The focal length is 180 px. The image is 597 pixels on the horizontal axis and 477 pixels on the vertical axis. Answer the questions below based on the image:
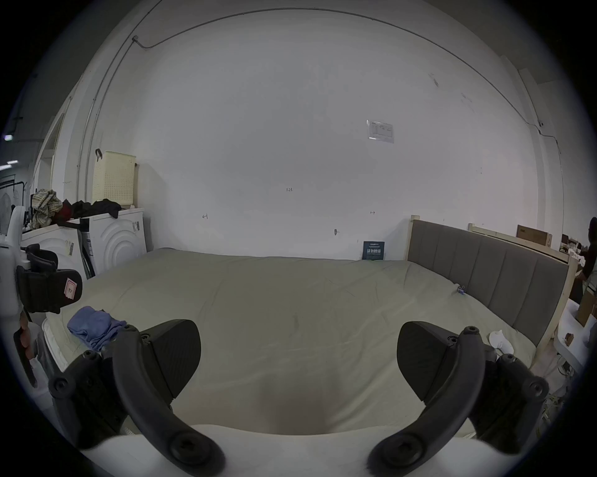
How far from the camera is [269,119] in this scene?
3.558 feet

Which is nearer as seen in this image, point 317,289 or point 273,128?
point 317,289

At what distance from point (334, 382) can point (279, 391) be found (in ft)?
0.40

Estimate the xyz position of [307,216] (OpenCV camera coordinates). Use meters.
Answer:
(0.065, -0.153, 1.221)

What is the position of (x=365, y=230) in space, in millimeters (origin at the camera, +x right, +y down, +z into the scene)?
(492, -59, 1235)

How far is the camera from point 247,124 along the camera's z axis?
109.1cm

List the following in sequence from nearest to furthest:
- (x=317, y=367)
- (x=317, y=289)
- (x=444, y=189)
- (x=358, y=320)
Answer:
(x=317, y=367) < (x=358, y=320) < (x=317, y=289) < (x=444, y=189)

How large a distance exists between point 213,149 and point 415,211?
5.386 ft

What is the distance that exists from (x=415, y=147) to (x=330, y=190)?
836 millimetres

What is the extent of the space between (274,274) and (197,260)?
1.745 ft

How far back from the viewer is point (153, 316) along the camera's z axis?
0.43 metres

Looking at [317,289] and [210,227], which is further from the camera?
[210,227]

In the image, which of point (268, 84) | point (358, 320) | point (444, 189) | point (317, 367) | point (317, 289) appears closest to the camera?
point (317, 367)

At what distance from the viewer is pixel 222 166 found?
1.15 m

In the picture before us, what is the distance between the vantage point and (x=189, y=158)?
3.725 ft

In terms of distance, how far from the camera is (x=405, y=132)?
1077mm

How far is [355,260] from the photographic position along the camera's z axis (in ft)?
4.19

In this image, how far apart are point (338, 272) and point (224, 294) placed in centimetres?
58.9

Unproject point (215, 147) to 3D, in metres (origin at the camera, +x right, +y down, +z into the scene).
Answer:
(-0.626, -0.688, 1.124)

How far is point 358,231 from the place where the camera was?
123.7cm

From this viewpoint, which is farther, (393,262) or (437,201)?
(437,201)

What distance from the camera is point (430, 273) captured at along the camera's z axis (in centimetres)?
81.3

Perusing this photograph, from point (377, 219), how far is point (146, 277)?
151.3 centimetres
